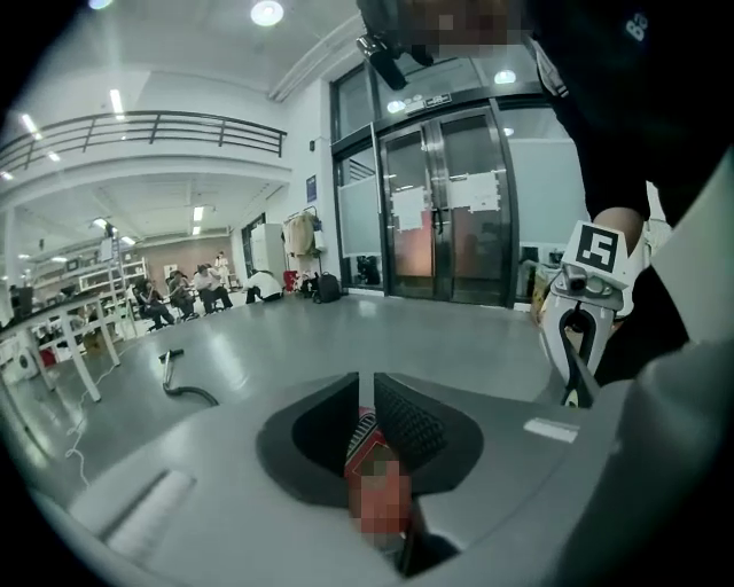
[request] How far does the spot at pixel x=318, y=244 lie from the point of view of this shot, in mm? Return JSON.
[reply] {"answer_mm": 2606}
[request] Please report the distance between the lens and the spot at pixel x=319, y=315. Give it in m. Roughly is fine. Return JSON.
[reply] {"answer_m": 2.15}
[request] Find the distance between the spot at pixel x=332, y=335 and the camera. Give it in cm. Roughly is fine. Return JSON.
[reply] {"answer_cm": 159}
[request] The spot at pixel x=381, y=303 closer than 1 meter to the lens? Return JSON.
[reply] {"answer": false}
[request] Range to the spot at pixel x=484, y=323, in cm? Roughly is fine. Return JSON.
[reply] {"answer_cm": 150}
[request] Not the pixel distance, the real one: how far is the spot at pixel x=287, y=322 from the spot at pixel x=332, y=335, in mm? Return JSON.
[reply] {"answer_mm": 735}
